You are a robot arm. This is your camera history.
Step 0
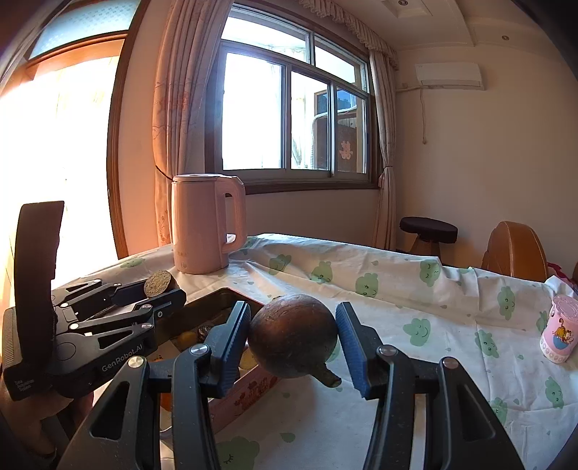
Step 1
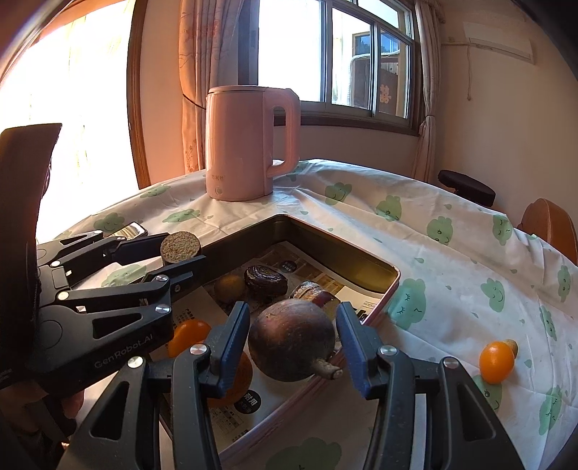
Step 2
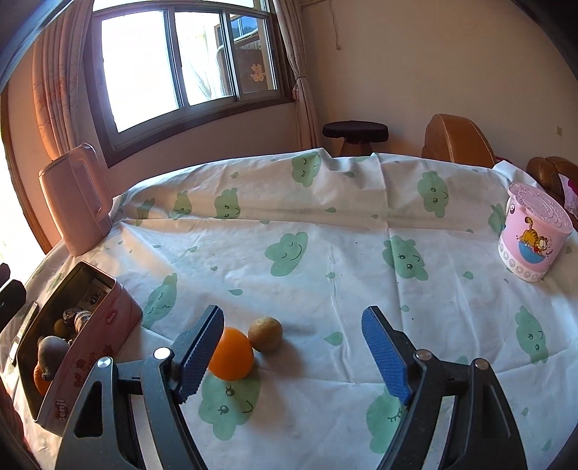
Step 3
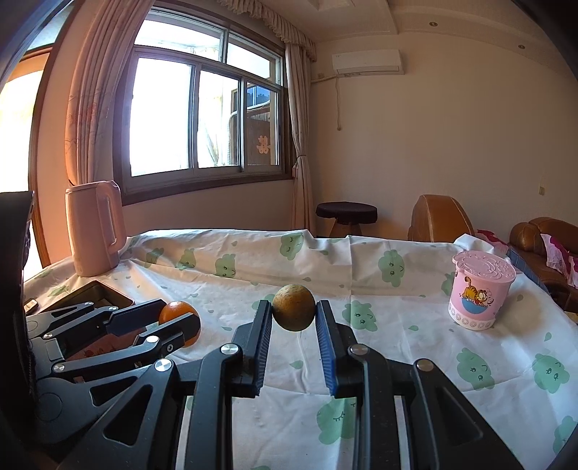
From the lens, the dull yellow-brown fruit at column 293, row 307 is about 11.4 cm away.
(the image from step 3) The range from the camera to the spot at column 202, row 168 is 146.6 cm.
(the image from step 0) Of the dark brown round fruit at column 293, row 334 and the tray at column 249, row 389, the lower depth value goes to the dark brown round fruit.
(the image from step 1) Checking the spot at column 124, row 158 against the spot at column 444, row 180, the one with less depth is the spot at column 124, row 158.
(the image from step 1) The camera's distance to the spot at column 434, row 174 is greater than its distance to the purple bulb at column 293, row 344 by 185.5 cm.
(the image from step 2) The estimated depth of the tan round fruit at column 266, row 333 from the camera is 14.6 cm.
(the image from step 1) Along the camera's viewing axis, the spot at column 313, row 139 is 124.3 cm out.
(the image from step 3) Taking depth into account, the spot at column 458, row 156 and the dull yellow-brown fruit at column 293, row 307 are 248.1 cm apart.
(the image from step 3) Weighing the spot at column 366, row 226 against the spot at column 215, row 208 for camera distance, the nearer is the spot at column 215, row 208.
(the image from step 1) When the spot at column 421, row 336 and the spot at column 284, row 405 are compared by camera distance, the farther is the spot at column 421, row 336.
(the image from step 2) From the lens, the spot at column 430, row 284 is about 17.6 cm away.
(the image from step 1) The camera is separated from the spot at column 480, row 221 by 26.0 cm.
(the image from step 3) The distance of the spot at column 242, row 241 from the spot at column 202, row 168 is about 132.5 cm.
